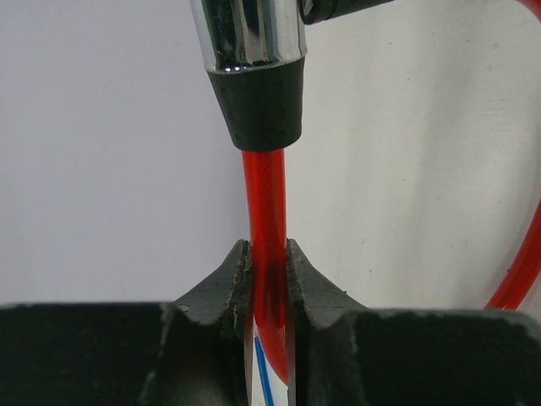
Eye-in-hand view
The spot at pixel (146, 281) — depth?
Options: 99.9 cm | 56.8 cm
56.8 cm
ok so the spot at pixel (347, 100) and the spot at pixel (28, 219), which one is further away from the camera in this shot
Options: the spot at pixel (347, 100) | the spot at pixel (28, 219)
the spot at pixel (28, 219)
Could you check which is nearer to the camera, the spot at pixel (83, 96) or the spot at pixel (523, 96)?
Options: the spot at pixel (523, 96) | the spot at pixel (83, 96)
the spot at pixel (523, 96)
